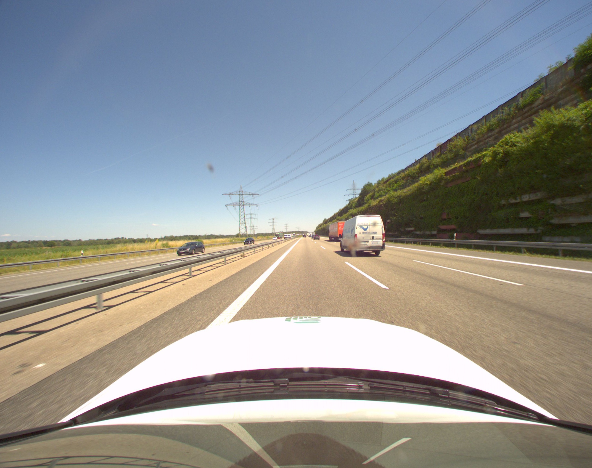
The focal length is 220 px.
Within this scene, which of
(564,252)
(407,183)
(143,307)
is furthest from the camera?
(407,183)

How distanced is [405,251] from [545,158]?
11063 millimetres

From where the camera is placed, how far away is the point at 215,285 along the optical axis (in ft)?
22.8

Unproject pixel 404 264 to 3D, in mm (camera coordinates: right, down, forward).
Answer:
(5036, 1505, 10700)

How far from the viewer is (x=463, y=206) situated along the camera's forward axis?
76.7ft

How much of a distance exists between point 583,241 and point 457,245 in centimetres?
736

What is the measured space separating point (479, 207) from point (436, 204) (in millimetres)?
7542

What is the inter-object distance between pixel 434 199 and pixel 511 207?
35.7 feet

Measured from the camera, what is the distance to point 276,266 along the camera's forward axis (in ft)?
35.7

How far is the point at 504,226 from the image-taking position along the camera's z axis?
18.1 meters

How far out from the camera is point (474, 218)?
21.5m

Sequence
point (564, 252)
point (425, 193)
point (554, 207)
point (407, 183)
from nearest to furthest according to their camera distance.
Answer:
point (564, 252)
point (554, 207)
point (425, 193)
point (407, 183)

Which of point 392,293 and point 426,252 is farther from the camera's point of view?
point 426,252

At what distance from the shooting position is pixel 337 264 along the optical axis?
452 inches

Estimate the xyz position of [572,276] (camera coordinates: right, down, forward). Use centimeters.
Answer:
(869, 137, 705)

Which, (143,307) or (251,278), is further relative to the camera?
(251,278)

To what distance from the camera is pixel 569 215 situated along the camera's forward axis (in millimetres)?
13803

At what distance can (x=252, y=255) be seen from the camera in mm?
17585

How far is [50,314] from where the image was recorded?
490cm

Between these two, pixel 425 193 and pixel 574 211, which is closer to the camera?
pixel 574 211

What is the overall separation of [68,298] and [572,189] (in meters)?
23.2

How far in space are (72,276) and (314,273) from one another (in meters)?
13.4

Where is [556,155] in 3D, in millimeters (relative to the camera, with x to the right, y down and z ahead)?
(17027, -5050, 14731)
